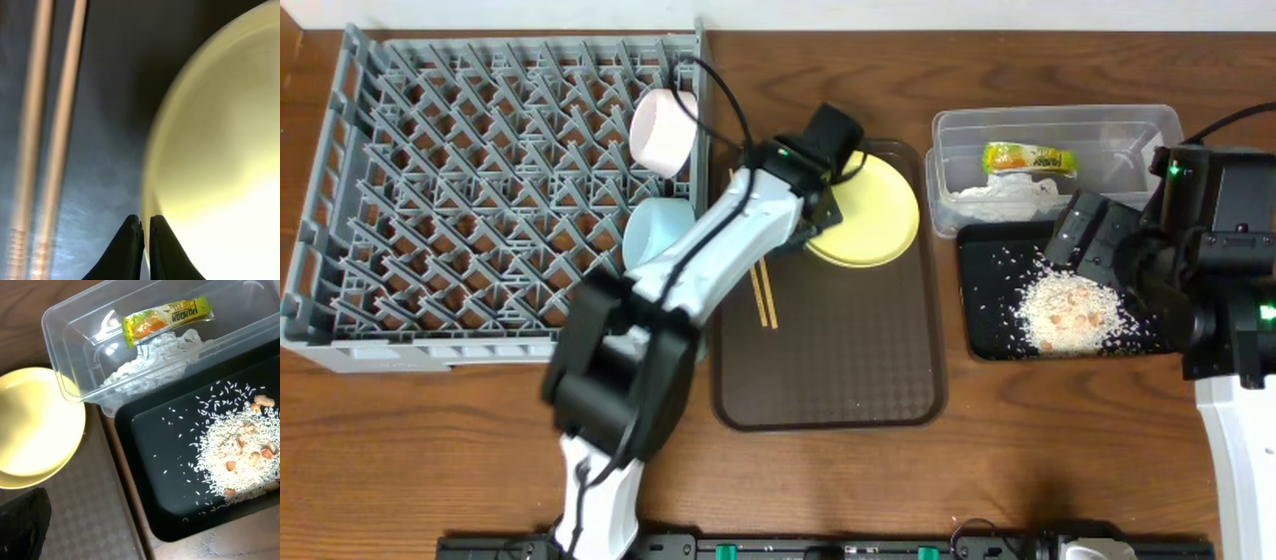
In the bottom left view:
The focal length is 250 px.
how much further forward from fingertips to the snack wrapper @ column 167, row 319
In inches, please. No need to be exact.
13in
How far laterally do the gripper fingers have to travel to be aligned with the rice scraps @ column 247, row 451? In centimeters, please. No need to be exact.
10cm right
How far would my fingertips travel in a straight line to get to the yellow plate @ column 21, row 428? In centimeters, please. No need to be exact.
40cm
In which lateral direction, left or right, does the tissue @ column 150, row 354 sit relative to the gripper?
left
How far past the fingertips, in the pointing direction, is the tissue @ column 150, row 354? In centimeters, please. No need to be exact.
31cm
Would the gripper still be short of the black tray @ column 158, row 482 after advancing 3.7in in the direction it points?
yep
